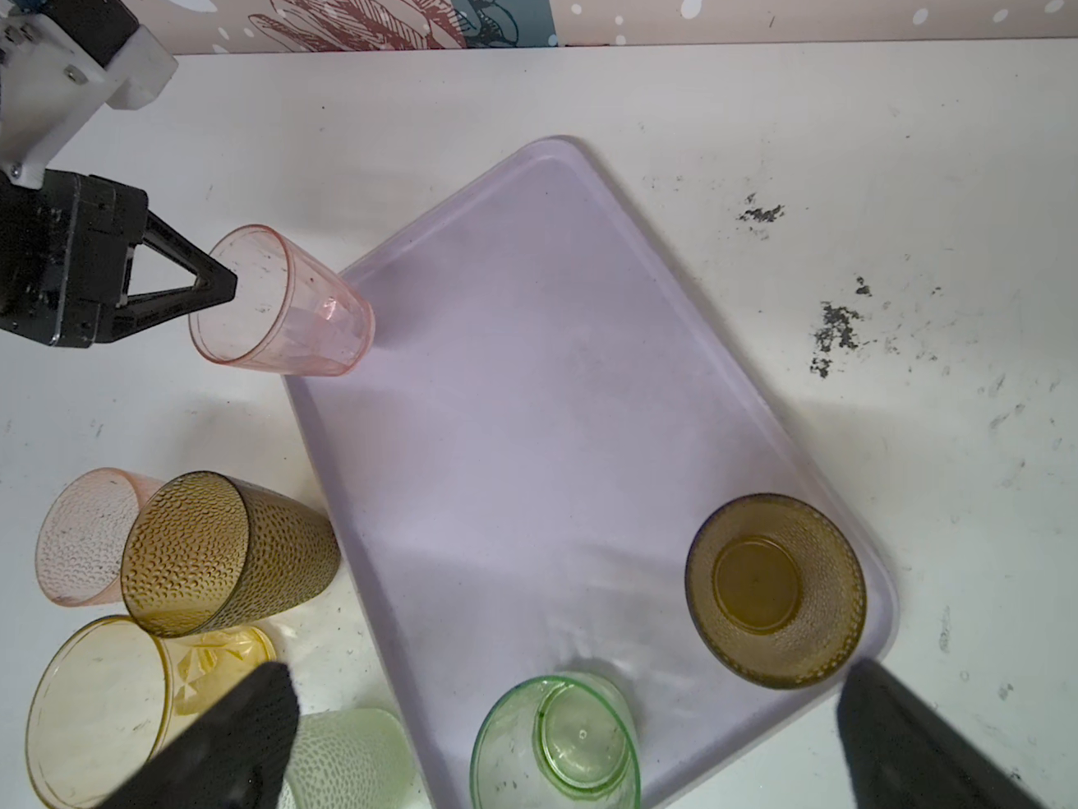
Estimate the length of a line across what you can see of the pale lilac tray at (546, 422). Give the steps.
Physical size ≈ 38.9 cm
Opposite edges: (367, 257), (711, 769)
Size in pixels = √((711 - 367)² + (769 - 257)²) = 617 px
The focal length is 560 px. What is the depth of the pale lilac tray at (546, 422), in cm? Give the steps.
Distance = focal length · physical size / size in pixels = 560 · 38.9 / 617 = 35.3 cm
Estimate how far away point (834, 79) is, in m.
0.40
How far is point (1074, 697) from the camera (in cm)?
26.8
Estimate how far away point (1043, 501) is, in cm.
29.4
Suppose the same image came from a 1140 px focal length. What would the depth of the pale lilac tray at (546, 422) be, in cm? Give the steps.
Distance = focal length · physical size / size in pixels = 1140 · 38.9 / 617 = 71.9 cm
